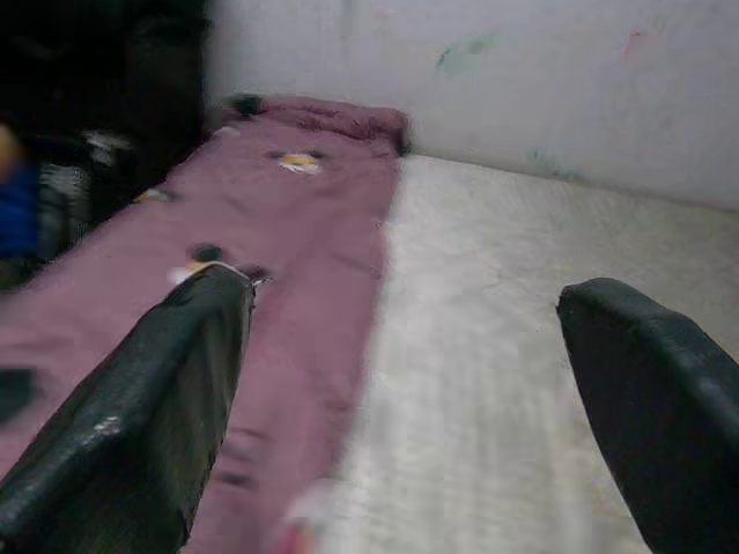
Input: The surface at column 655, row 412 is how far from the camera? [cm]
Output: 7.0
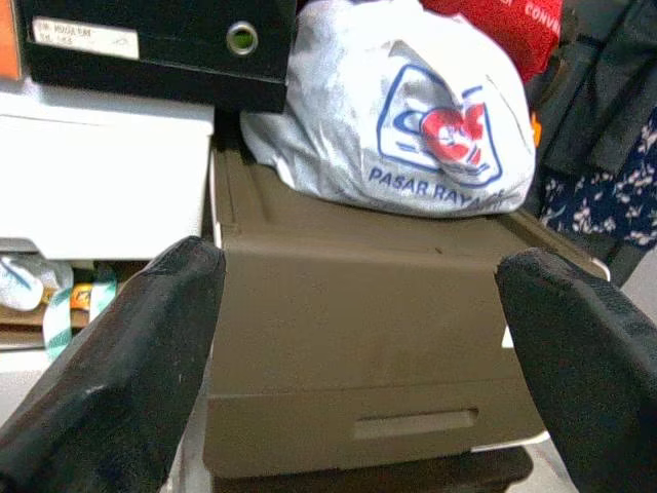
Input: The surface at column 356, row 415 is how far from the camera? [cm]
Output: 36.3
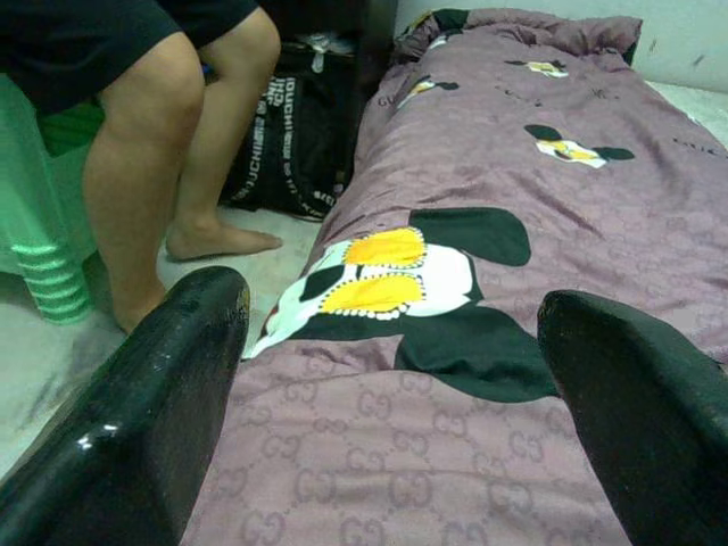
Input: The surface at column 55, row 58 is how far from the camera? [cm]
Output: 54.1
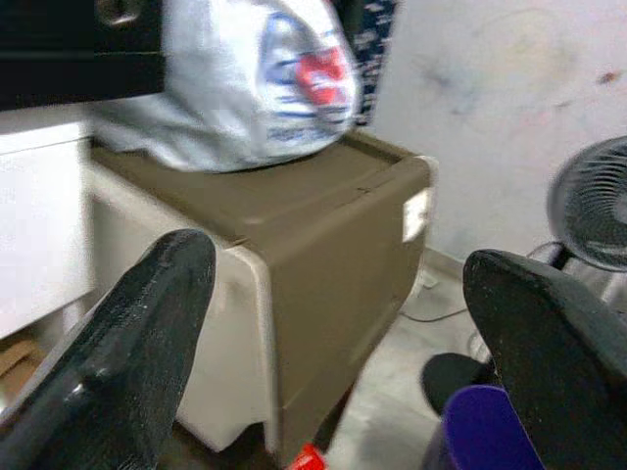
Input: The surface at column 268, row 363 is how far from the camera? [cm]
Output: 28.7
